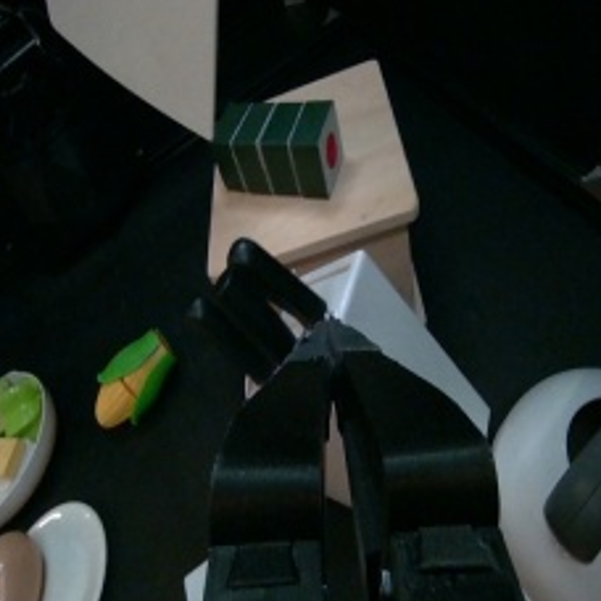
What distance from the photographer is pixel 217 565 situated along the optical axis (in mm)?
71

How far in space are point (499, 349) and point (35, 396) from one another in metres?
0.433

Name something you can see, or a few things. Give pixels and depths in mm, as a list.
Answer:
- holder [338, 206]: 293 mm

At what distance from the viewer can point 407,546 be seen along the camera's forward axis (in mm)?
71

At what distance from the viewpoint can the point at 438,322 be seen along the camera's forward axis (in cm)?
35.5

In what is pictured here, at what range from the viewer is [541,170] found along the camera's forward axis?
1.286 feet

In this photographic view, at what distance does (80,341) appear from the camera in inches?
19.24

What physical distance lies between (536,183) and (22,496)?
1.740 feet

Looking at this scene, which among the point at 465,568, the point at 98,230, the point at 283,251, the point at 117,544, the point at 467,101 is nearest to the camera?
the point at 465,568

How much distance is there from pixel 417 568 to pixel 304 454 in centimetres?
2.4

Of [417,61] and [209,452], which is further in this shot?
[417,61]

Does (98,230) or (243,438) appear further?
(98,230)

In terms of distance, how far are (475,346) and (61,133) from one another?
0.515 meters

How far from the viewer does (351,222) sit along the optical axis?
28.2 centimetres

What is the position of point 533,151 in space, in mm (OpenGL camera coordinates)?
(228, 109, -396)

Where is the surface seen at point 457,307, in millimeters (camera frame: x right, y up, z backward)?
(136, -4, -356)

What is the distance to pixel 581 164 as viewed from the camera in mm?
367

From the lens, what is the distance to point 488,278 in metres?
0.361
